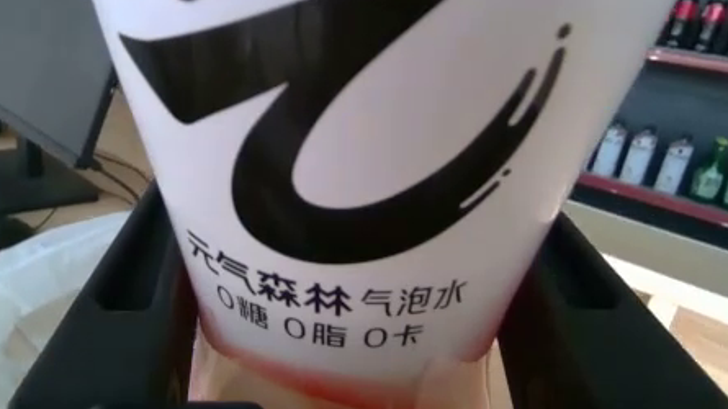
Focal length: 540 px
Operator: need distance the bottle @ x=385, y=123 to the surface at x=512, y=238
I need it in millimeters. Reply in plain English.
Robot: About 27 millimeters apart.
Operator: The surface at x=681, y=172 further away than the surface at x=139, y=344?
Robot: Yes
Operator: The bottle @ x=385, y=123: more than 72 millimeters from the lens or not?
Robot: No
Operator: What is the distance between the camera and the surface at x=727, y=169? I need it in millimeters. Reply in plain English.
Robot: Its depth is about 1824 millimeters.
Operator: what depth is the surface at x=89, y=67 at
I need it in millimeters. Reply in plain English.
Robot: That's 562 millimeters.
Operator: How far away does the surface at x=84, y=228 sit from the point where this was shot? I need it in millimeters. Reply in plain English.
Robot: Approximately 505 millimeters.
